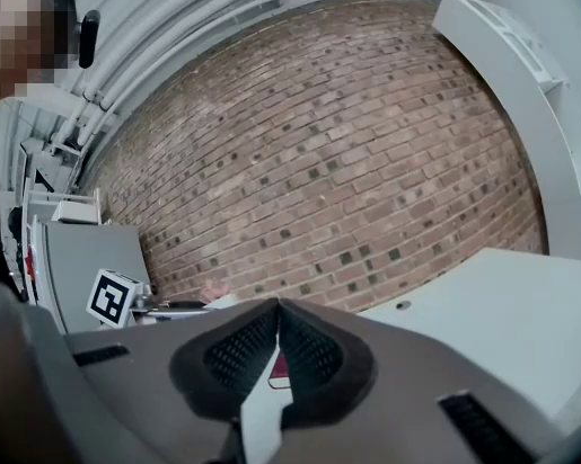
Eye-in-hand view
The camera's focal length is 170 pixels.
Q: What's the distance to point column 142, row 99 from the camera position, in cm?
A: 84.2 cm
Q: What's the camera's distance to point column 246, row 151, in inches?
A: 26.9 in
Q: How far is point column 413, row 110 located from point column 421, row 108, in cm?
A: 4.9 cm
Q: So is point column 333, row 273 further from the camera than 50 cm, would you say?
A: yes
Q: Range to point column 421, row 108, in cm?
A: 53.3 cm
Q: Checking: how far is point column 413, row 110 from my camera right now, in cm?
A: 54.1 cm
